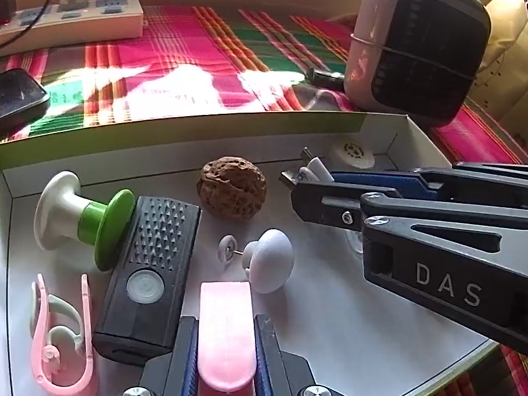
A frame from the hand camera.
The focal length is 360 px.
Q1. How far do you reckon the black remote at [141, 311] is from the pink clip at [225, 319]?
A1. 27 millimeters

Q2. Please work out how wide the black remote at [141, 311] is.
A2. 26 millimeters

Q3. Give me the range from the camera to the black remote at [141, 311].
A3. 113 millimeters

